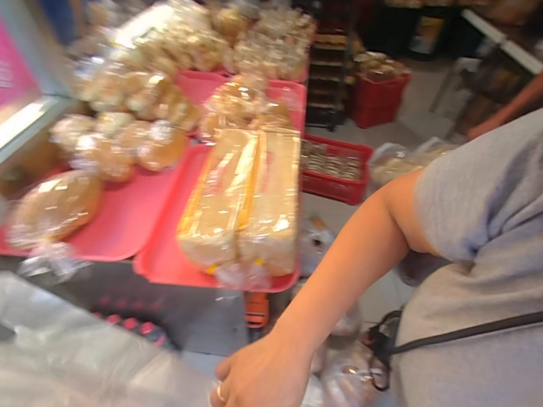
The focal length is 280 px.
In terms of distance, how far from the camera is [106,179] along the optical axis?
2.140ft

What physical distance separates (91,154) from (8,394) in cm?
48.4

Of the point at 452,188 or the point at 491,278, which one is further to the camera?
the point at 452,188

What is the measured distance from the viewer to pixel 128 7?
78.19 inches

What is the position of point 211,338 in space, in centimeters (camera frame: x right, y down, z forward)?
(-22.0, 49.6, 101.8)

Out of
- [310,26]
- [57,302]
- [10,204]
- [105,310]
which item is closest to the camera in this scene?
[57,302]

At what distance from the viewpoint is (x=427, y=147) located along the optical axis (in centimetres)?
116.8

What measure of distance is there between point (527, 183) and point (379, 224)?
6.11 inches

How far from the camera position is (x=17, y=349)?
0.307 metres

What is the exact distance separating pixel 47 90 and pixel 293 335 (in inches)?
32.26

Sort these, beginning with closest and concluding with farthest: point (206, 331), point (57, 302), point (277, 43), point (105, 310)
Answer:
point (57, 302)
point (105, 310)
point (206, 331)
point (277, 43)

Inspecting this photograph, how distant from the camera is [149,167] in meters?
0.687

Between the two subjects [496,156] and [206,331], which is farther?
[206,331]

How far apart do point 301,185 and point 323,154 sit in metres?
0.281

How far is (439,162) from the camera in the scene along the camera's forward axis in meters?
0.259

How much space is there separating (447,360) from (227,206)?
37.0cm

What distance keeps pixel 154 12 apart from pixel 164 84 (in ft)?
1.619

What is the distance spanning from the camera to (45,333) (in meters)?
0.337

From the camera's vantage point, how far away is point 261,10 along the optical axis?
1.324 metres

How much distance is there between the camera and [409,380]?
0.844ft

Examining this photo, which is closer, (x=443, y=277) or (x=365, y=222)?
(x=443, y=277)

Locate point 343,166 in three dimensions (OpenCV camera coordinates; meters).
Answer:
(0.435, -0.220, 1.661)

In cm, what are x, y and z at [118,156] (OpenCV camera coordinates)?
(-34.7, -10.7, 62.7)
